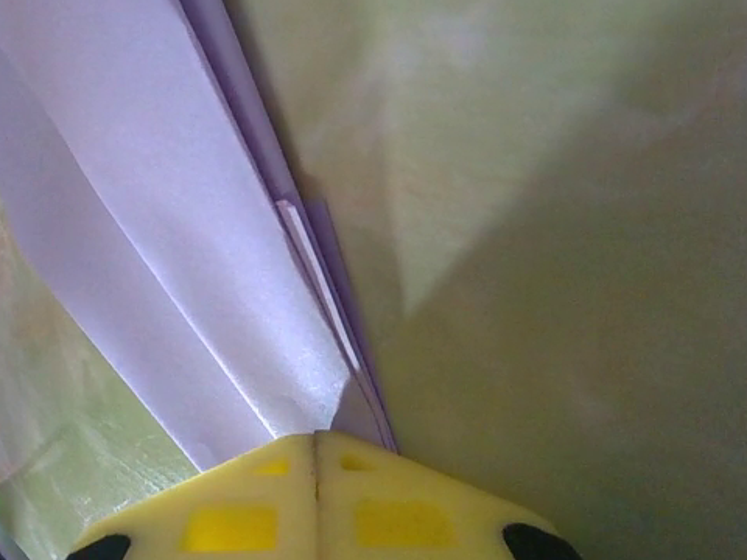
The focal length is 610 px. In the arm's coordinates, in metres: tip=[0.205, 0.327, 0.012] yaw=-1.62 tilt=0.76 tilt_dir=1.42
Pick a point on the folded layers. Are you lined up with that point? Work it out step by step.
Folded layers: at (115, 133)
Going straight down, the gripper lands at: (327, 453)
Offset right in the picture ≈ -0.046 m
Offset up in the picture ≈ 0.046 m
Picture right, in the arm's axes = (cos(yaw), sin(yaw)) = (cos(-1.62), sin(-1.62)) = (-0.049, -0.999)
Picture up, in the arm's axes = (-sin(yaw), cos(yaw)) = (0.999, -0.049)
Move = offset right × picture right + offset up × picture up = -0.046 × (-0.049, -0.999) + 0.046 × (0.999, -0.049) = (0.048, 0.044) m
New position = tip + move = (0.205, 0.327) + (0.048, 0.044) = (0.253, 0.371) m
Distance to move = √(0.048² + 0.044²) = 0.065 m
Lined up (within 0.02 m)? 0.065 ≥ 0.02, so no
